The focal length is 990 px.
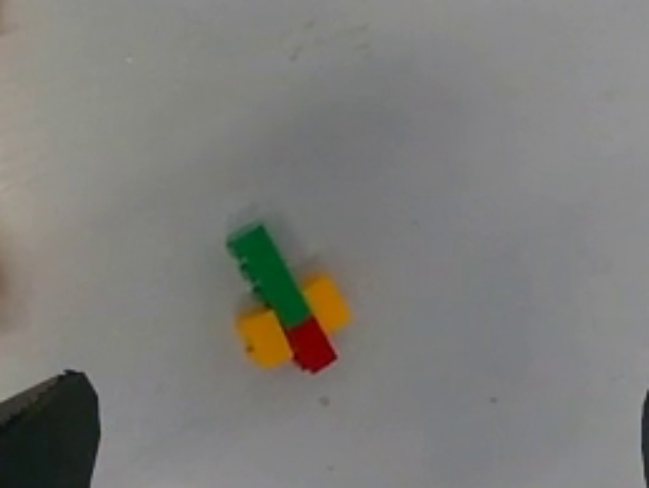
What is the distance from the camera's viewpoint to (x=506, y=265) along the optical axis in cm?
33.1

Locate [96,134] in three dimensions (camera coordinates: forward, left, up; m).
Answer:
(0.296, 0.066, 0.032)

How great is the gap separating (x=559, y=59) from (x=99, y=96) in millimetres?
151

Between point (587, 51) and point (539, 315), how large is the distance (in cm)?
9.2

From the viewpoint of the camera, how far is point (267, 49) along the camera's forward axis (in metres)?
0.307

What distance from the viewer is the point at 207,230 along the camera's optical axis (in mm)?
305

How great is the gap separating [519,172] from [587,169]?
0.085 ft

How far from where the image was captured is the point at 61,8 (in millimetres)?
291

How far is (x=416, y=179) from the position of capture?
0.322 metres

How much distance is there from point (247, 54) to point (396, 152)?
2.20 inches

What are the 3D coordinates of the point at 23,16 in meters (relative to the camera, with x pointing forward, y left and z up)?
(0.289, 0.085, 0.064)

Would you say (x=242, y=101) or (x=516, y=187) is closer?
(x=242, y=101)

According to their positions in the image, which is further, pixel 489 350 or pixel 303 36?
pixel 489 350

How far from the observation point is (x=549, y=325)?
1.105 feet

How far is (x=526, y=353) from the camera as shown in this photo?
0.335 meters

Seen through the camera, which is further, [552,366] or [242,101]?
[552,366]

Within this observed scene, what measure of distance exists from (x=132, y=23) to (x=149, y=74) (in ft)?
0.050

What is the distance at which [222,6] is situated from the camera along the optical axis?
0.303 meters

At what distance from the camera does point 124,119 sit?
0.976ft

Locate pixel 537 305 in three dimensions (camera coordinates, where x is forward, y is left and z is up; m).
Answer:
(0.335, -0.074, -0.021)

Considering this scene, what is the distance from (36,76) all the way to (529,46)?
0.157 m
